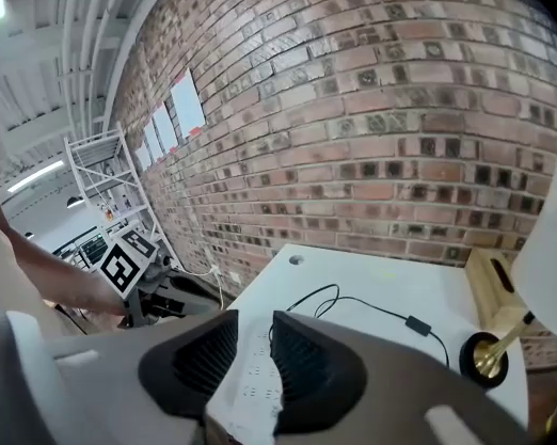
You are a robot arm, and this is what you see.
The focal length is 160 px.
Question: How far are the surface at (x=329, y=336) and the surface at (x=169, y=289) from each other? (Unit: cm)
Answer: 23.2

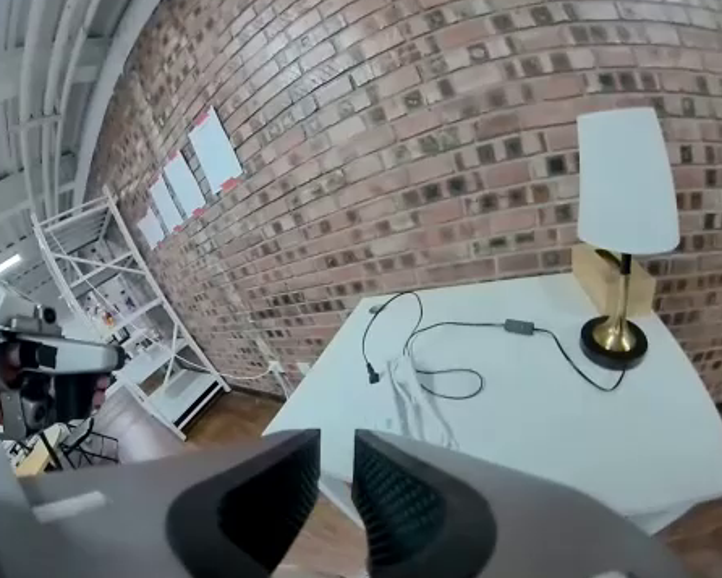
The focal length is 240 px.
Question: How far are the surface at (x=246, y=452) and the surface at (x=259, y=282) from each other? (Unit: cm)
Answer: 110.1

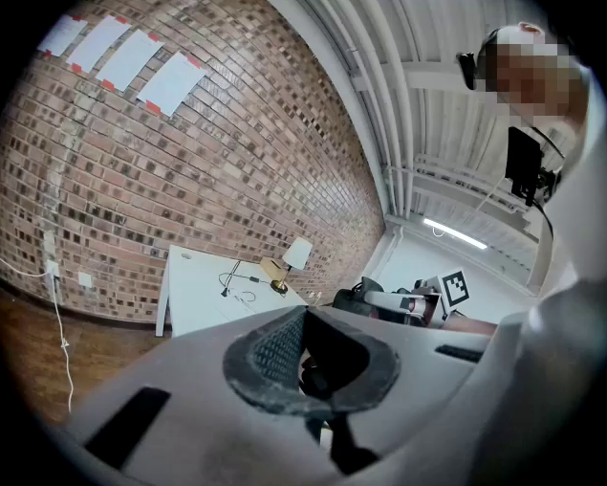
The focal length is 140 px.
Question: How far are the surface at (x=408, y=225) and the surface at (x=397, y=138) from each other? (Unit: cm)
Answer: 236.0

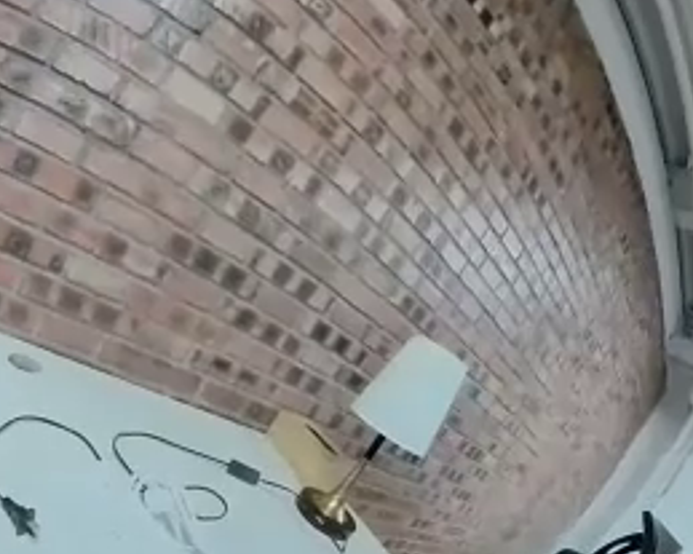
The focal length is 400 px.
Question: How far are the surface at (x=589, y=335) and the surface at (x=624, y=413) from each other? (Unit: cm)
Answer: 136.4

